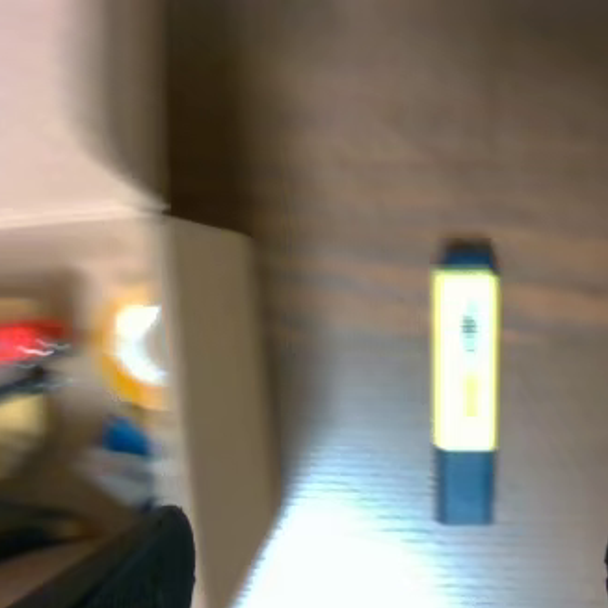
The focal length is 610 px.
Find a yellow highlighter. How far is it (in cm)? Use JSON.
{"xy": [463, 276], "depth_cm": 24.8}
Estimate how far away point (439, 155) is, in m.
0.26
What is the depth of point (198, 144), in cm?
26.2
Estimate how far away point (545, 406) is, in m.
0.27
